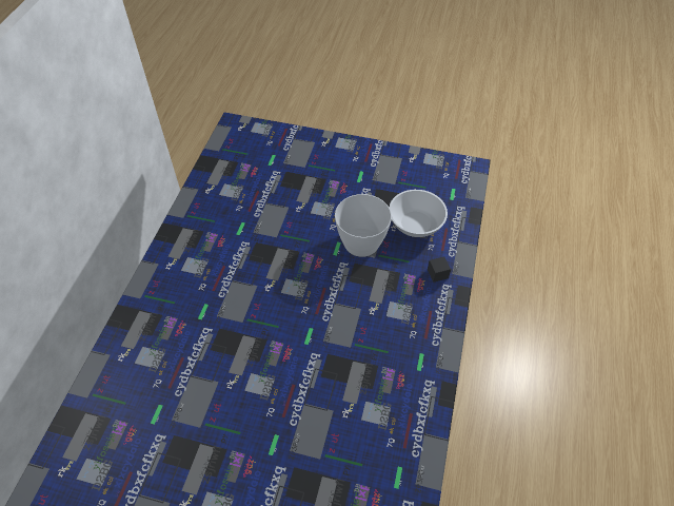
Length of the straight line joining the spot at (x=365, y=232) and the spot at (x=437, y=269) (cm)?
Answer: 14.7
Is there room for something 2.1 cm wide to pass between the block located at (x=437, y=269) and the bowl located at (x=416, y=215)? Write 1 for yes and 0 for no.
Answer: 1
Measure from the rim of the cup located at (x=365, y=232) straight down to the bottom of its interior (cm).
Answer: 7.0
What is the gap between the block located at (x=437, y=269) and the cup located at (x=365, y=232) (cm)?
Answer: 8.0
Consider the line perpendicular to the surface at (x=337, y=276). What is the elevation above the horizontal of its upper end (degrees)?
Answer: 90
